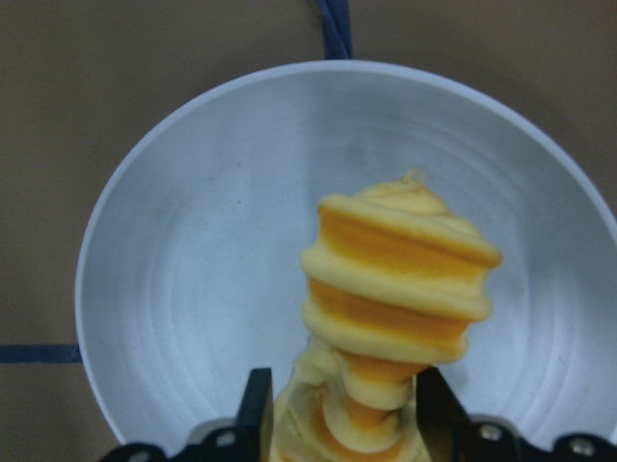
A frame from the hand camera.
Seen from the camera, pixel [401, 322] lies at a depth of 128 millimetres.
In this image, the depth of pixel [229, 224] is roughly 180 millimetres.
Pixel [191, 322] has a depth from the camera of 195 millimetres.
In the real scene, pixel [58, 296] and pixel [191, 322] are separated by 68 millimetres, point to point.
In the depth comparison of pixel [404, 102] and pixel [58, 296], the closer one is pixel [404, 102].
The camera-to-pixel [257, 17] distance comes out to 161 millimetres.
